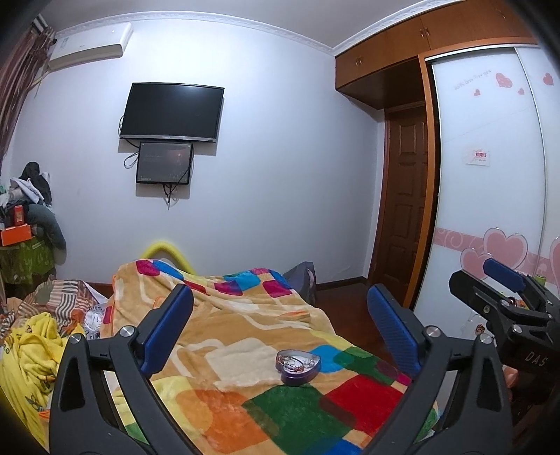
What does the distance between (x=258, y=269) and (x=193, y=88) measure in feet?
4.36

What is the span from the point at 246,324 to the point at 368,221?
6.701ft

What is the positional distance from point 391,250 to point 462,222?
1180mm

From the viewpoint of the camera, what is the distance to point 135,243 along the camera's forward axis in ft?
4.36

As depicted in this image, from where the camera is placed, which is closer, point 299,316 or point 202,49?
point 299,316

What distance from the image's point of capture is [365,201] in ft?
7.16

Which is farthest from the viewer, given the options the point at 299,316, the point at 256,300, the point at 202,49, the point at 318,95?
the point at 318,95

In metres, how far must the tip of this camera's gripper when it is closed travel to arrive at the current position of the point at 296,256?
1.81

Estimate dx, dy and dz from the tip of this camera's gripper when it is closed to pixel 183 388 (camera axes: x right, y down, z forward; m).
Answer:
(-0.173, 0.255, 0.141)

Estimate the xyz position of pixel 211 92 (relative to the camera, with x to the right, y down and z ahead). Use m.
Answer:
(-0.496, -0.963, 1.292)

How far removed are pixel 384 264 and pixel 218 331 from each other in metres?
2.04

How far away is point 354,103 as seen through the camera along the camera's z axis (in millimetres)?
1907

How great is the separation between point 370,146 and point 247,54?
155.3cm

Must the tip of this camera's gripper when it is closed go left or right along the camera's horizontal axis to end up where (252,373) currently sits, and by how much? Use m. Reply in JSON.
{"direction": "left", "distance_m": 0.060}

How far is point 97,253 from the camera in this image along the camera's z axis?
3.910ft

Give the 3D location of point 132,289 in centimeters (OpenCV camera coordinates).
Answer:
(-54.2, 23.4, 62.8)

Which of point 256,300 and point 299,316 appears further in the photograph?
point 256,300

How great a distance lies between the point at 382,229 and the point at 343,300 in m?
0.86

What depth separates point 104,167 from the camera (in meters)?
1.12

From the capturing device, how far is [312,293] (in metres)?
1.68

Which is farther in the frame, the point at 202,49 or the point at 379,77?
the point at 379,77

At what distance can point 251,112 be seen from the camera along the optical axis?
1.52 metres

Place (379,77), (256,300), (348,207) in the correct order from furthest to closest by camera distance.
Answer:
(348,207) > (379,77) > (256,300)

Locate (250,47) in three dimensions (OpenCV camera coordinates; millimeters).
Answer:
(-256, -1543, 1376)

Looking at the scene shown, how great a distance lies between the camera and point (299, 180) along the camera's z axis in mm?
1799

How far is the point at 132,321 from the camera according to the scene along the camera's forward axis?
51.6 centimetres

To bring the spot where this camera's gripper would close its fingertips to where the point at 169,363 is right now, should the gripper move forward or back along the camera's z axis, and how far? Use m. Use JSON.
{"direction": "forward", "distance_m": 0.220}
